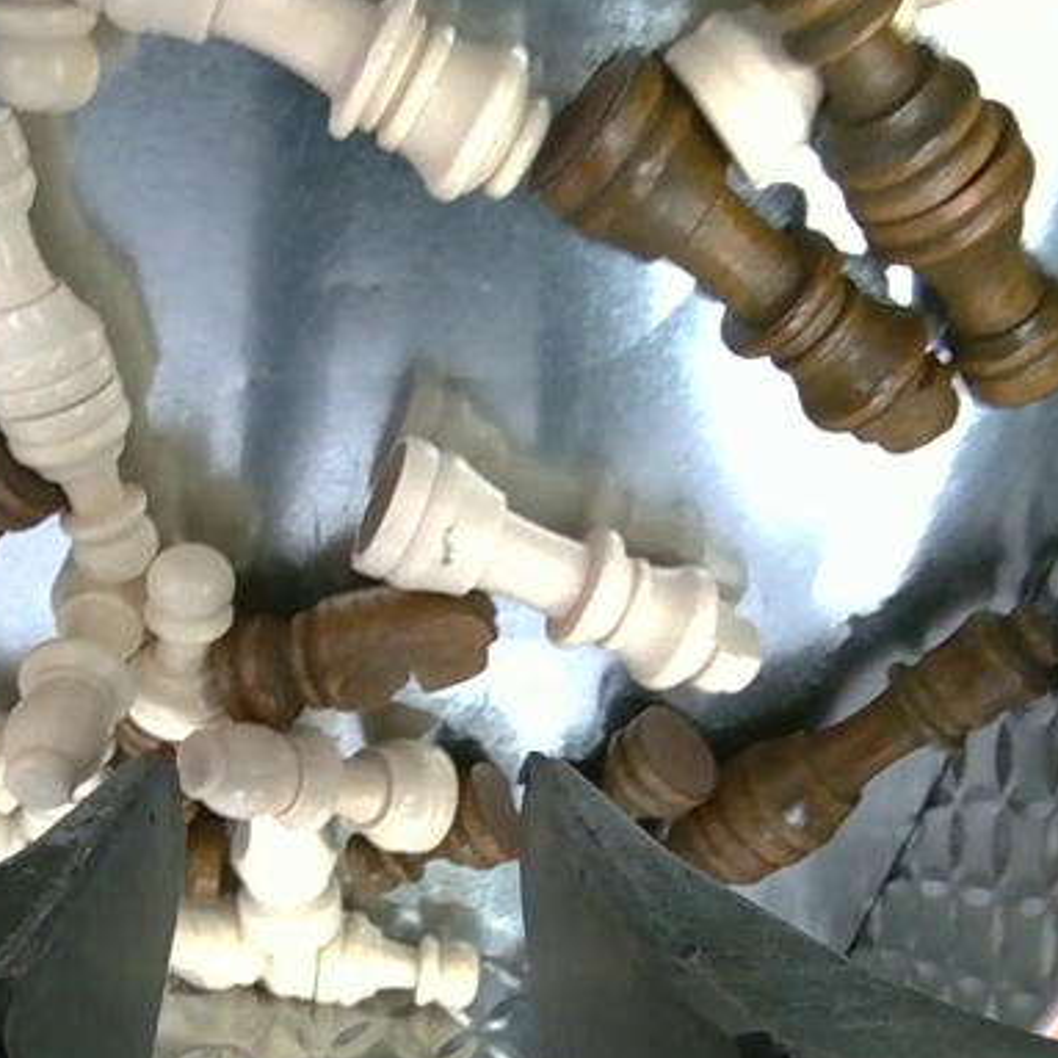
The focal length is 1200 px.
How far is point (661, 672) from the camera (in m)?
0.160
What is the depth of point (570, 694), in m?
0.179
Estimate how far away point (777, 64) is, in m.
0.110
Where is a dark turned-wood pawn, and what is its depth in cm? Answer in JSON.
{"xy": [636, 164], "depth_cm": 11.6}
